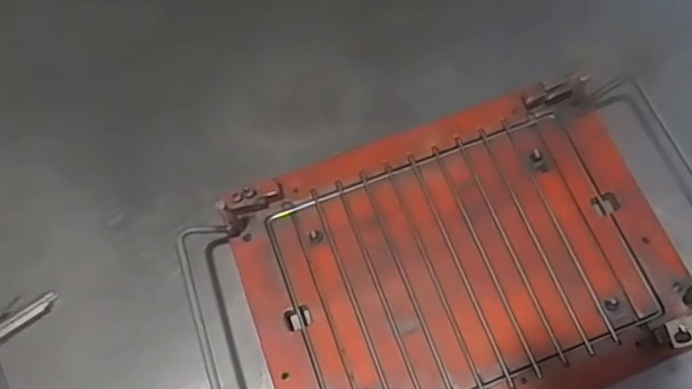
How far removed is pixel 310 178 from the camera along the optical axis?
52.9 cm

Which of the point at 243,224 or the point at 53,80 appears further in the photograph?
the point at 53,80

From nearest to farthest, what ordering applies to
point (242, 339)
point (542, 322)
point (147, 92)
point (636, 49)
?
point (542, 322), point (242, 339), point (636, 49), point (147, 92)

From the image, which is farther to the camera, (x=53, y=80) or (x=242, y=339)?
(x=53, y=80)

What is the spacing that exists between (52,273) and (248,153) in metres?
0.171

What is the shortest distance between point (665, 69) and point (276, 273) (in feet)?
1.170

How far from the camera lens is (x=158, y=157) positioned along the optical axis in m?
0.574

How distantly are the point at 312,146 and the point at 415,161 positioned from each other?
0.089m

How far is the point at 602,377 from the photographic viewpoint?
1.369ft

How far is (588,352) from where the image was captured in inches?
16.81

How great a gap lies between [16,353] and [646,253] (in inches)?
18.19

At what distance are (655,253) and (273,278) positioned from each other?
0.926 feet

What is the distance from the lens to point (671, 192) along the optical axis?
490mm

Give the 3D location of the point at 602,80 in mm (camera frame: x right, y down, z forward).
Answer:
(206, -91, 517)

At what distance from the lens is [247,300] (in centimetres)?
50.0

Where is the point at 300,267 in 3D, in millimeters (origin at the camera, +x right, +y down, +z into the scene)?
(-31, 56, 500)

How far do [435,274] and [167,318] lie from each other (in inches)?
7.77

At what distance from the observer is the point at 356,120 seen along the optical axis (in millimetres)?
562

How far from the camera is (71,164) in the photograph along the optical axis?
0.588m

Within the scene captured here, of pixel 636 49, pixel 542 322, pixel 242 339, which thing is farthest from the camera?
pixel 636 49

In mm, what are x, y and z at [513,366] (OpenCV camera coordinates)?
(116, 119, 433)

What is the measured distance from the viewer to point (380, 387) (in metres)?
0.444
